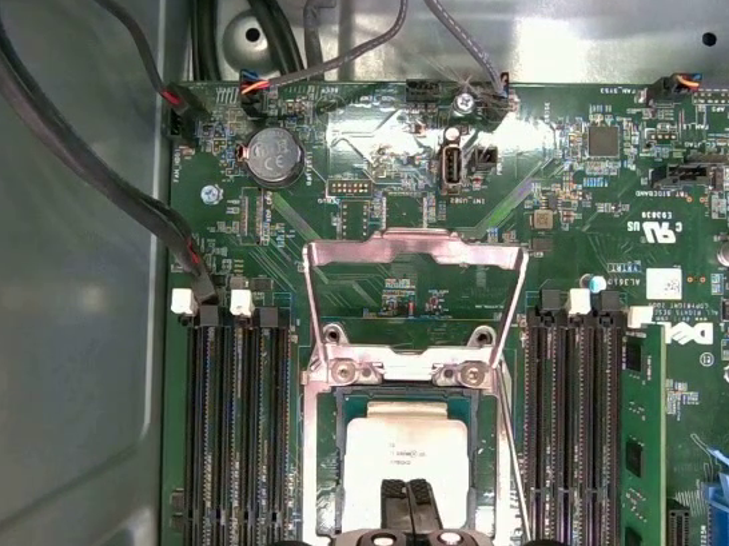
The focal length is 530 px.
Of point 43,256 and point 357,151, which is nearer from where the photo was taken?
point 43,256

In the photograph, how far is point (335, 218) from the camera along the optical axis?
0.650 feet

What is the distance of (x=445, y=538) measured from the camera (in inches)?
4.27

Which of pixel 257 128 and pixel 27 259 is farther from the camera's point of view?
pixel 257 128

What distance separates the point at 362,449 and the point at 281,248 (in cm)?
7.8

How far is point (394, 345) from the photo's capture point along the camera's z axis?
0.636 ft

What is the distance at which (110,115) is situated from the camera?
0.545 feet

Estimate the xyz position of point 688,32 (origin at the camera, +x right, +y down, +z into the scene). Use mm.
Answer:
(131, -97, 207)

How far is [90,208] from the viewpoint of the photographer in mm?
156

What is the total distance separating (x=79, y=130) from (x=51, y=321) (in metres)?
0.05

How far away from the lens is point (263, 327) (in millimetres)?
180

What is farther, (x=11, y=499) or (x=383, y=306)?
(x=383, y=306)

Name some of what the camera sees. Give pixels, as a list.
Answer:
- cpu cover (413, 244)

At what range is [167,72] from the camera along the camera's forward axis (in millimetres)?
202

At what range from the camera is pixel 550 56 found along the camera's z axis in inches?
8.28

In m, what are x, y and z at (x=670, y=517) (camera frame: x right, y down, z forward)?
(0.106, 0.085, 0.176)

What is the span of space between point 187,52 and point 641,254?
7.68 inches

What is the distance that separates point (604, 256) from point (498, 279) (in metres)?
0.04
